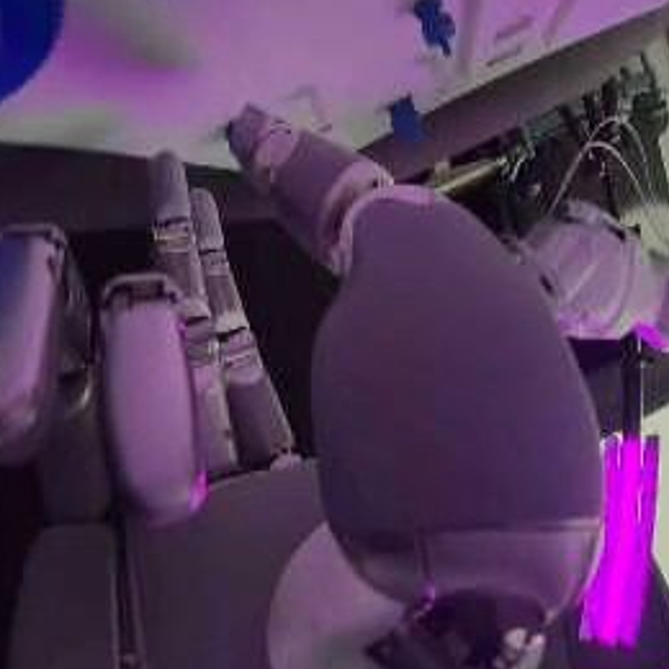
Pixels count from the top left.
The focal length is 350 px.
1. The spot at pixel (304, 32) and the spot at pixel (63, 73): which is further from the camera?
spot at pixel (304, 32)
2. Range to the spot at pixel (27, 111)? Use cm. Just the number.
7.4
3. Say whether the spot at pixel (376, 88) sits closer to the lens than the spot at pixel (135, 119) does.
no
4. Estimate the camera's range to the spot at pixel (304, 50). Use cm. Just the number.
12.1
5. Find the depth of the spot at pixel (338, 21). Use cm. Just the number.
11.2
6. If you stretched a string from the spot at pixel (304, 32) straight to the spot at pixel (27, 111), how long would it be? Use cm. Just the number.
10.4
